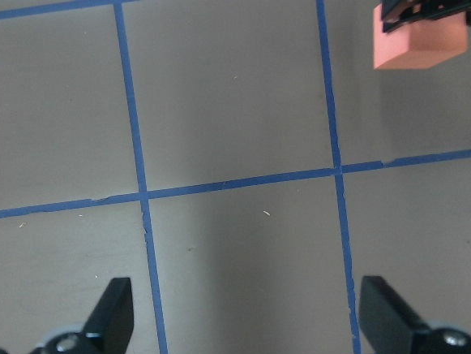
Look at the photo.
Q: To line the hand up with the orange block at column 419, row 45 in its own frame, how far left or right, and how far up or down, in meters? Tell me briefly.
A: Move 0.15 m right and 0.13 m up.
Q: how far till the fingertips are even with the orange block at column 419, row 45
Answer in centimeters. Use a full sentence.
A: In the gripper's forward direction, the gap from the tips to the orange block at column 419, row 45 measures 19 cm.
